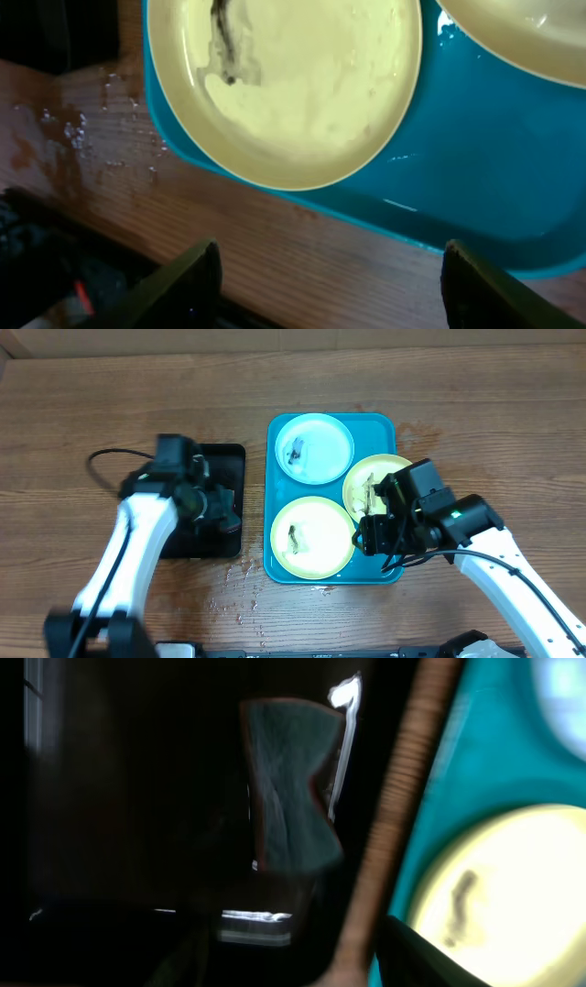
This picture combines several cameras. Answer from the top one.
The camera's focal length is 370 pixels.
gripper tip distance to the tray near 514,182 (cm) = 13.8
